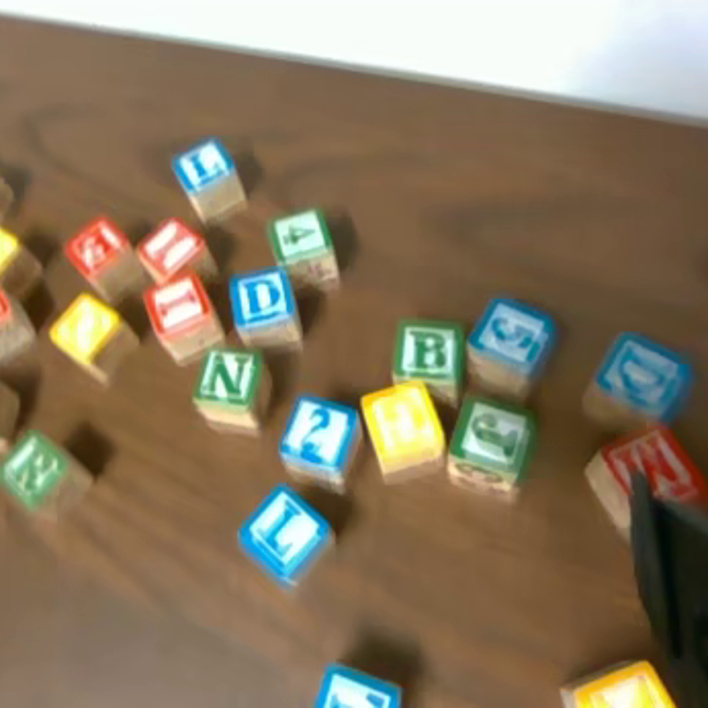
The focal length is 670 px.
Relative to the end effector, the cube at (320, 440) falls on the right.
